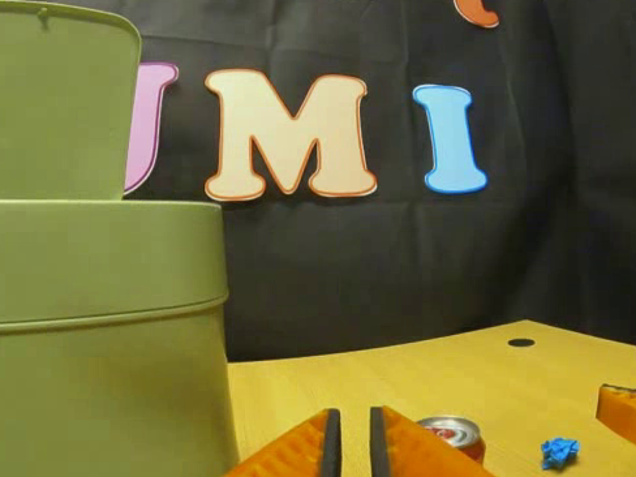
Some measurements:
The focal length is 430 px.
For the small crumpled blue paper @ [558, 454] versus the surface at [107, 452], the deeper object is the small crumpled blue paper @ [558, 454].
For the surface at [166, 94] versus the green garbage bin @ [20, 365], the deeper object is the surface at [166, 94].
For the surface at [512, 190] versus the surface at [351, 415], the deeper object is the surface at [512, 190].
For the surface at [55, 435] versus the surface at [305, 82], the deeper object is the surface at [305, 82].
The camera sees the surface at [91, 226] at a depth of 12 cm.
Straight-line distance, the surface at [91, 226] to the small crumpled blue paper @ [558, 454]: 42 cm.
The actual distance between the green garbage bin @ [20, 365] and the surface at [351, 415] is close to 44 cm.
